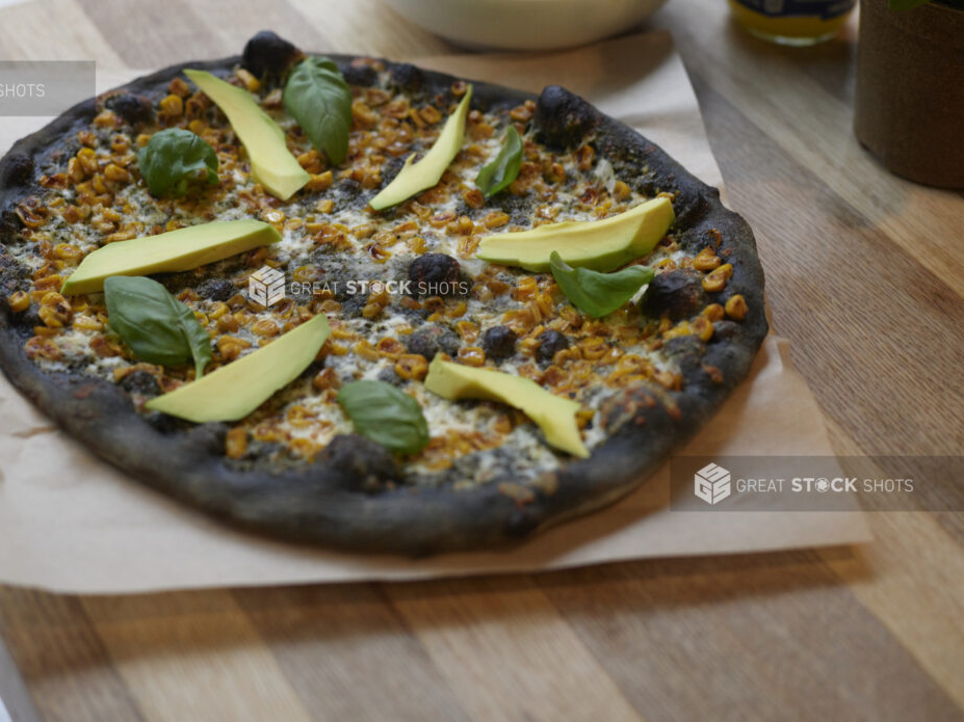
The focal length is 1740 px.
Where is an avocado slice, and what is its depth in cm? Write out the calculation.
Location: (168, 252)
Opposite edges: (64, 281), (276, 230)
Size in pixels = sqrt((276 - 64)^2 + (281 - 230)^2) = 218 px
Real size ≈ 8.3 cm
Distance from the camera = focal length * real size / size in pixels = 1740 * 8.3 / 218 = 66.2 cm
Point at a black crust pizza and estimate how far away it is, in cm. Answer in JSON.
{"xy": [370, 306], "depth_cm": 65.4}
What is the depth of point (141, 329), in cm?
63.1
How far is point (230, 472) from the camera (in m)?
0.591
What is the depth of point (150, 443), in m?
0.596
